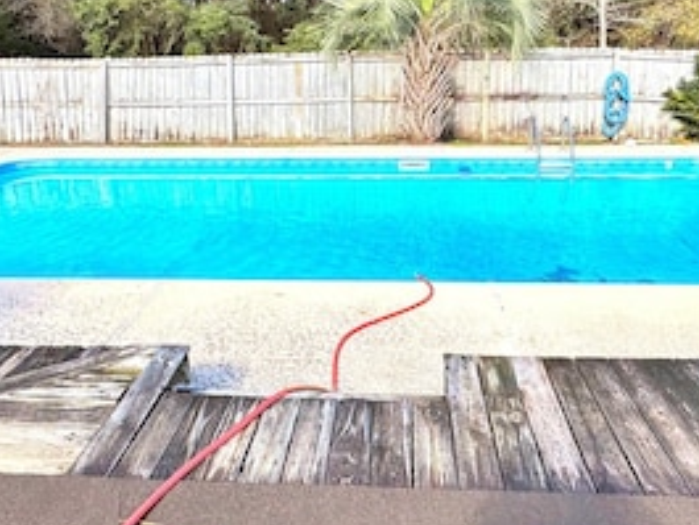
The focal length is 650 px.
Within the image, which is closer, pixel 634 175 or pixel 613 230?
pixel 613 230

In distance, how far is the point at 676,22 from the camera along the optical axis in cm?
1204

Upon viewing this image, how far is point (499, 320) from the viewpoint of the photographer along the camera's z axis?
3.49 m

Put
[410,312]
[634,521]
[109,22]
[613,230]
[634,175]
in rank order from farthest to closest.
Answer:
[109,22]
[634,175]
[613,230]
[410,312]
[634,521]

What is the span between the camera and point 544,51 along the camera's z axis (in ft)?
31.4

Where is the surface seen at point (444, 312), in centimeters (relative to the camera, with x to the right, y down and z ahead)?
(52, 24, 361)

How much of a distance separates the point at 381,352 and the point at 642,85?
8.50 meters

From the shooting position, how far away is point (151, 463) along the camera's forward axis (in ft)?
6.67

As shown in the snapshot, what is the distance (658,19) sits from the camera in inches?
481

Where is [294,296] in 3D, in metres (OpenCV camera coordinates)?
(-0.32, 0.16, 3.85)

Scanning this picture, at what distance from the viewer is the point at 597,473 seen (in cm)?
195

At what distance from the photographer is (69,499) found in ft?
6.15

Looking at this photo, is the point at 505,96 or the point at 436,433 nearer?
the point at 436,433

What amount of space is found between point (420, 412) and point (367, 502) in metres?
0.48

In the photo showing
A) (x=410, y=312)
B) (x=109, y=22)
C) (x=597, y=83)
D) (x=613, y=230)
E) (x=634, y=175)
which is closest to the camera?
(x=410, y=312)

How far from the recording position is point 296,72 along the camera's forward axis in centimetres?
1000

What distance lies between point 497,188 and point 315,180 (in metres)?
2.30

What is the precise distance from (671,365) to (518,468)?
965 mm

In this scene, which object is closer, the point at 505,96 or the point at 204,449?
the point at 204,449

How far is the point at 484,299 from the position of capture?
3793 millimetres

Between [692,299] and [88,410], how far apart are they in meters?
3.17

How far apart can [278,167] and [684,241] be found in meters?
5.00

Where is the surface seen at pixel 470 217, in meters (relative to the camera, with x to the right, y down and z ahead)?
(1.26, -0.52, 6.77)
